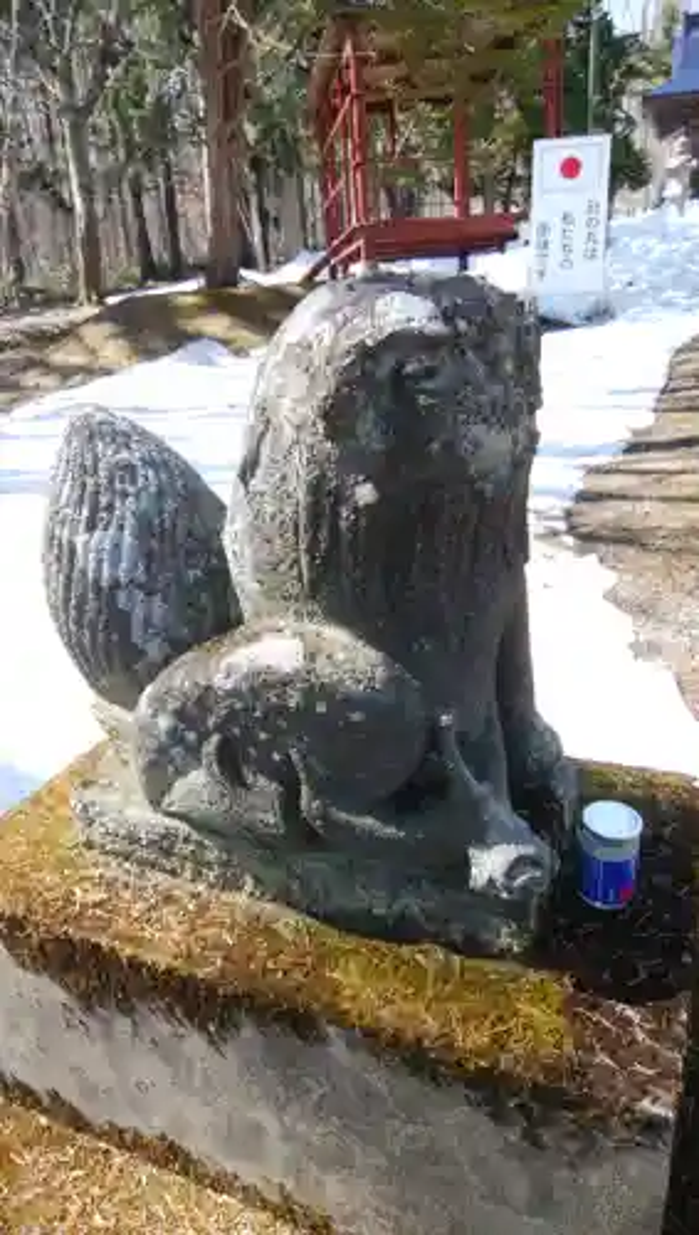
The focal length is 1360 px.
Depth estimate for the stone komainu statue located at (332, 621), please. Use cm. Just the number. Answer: 128.6
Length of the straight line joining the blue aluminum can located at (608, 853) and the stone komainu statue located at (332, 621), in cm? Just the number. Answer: 35.7
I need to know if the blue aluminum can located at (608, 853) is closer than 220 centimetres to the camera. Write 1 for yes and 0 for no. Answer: 1
